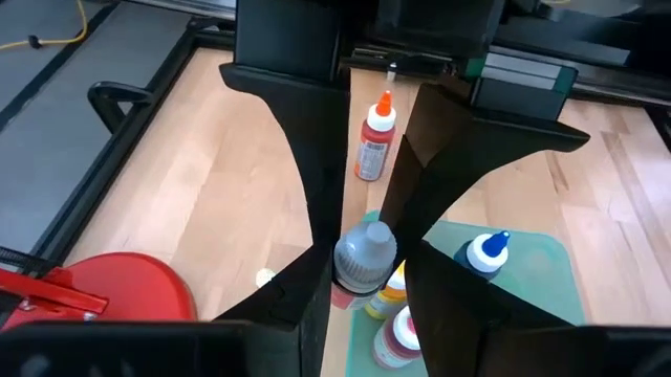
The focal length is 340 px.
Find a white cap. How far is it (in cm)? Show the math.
Position in the image: (404, 326)
Edge pixels: (399, 313), (409, 348)
Size in pixels = √((409 − 399)² + (348 − 313)²) = 36 px
Actual size ≈ 2.4 cm
Distance from the camera = focal length × actual size / size in pixels = 340 × 2.4 / 36 = 22.7 cm
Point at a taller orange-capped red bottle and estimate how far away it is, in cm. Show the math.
Position in the image: (379, 129)
Edge pixels: (362, 131), (392, 139)
Size in pixels = √((392 − 362)² + (139 − 131)²) = 31 px
Actual size ≈ 3.3 cm
Distance from the camera = focal length × actual size / size in pixels = 340 × 3.3 / 31 = 36.2 cm
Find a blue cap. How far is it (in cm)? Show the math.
Position in the image: (495, 242)
Edge pixels: (485, 253), (508, 231)
Size in pixels = √((508 − 485)² + (253 − 231)²) = 32 px
Actual size ≈ 2.4 cm
Distance from the camera = focal length × actual size / size in pixels = 340 × 2.4 / 32 = 25.5 cm
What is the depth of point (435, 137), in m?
0.094
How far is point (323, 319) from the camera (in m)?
0.082
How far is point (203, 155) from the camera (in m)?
0.419
